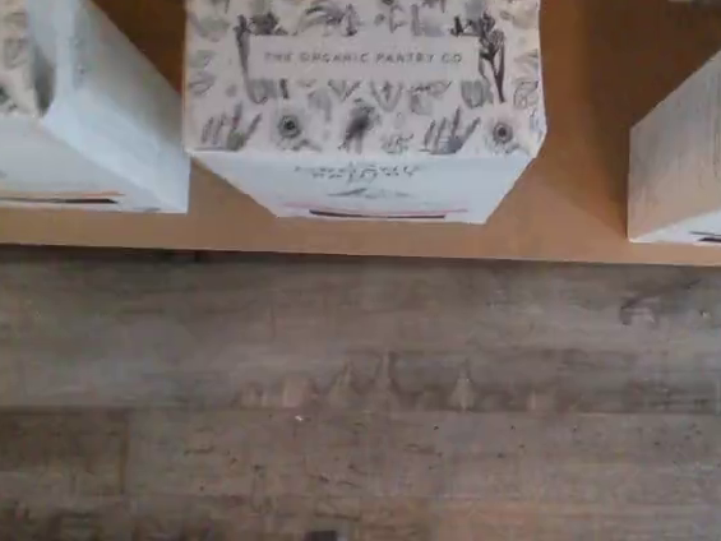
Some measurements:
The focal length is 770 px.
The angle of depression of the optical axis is 85 deg.
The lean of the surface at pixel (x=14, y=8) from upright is 86 deg.
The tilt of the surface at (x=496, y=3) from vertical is 88 deg.
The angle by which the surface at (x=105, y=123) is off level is 86 deg.
